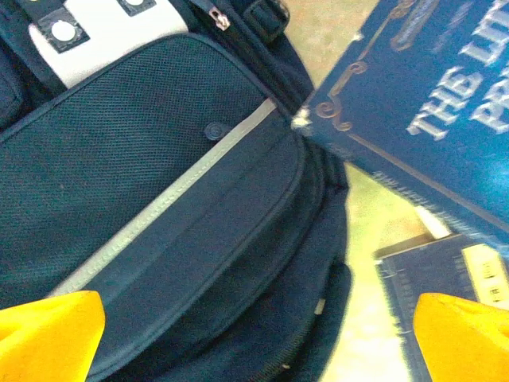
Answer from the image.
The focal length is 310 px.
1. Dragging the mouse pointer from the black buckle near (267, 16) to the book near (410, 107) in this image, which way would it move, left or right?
Right.
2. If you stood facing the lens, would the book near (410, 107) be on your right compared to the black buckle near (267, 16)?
No.
